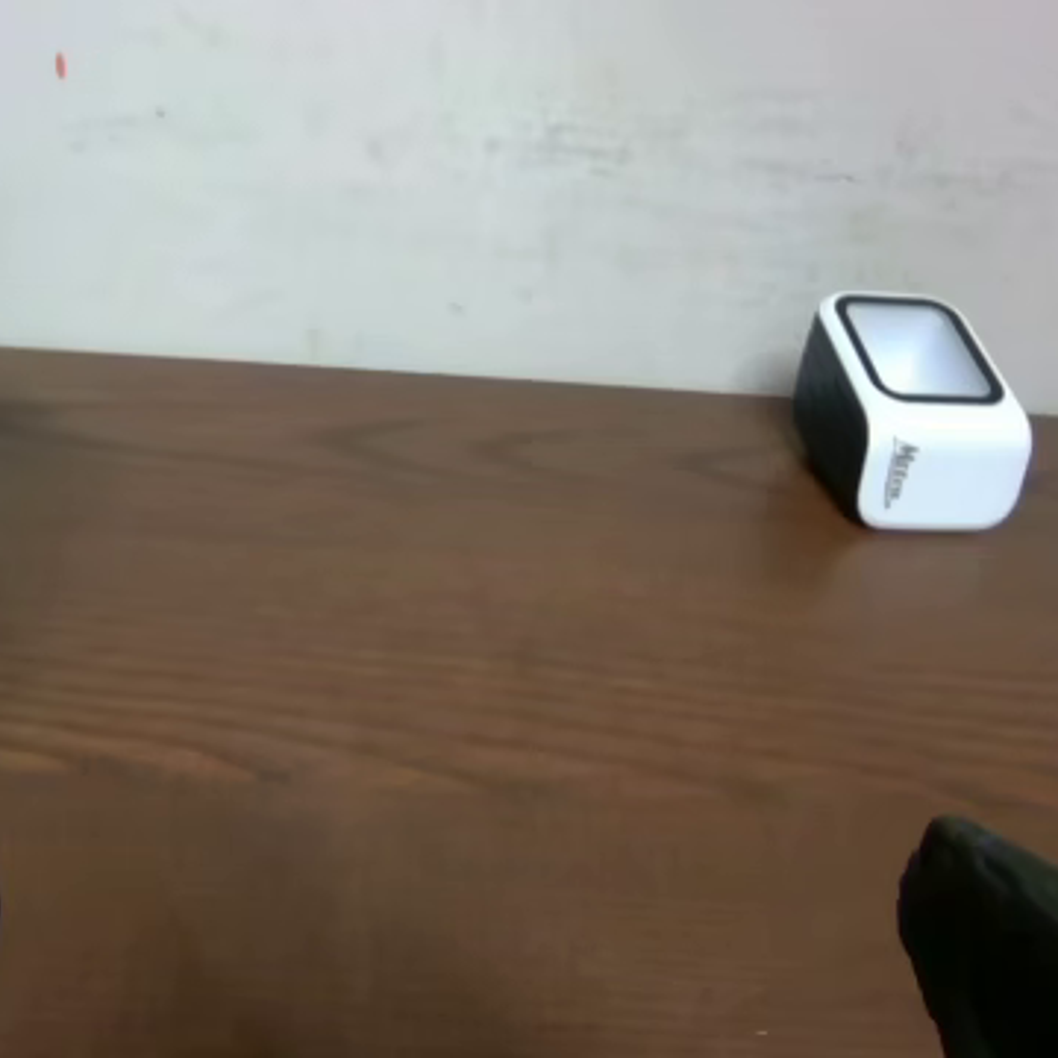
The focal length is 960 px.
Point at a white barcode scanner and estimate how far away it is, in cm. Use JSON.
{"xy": [912, 415], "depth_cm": 45.8}
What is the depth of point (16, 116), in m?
0.517
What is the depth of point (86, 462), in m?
0.485
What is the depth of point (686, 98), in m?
0.524
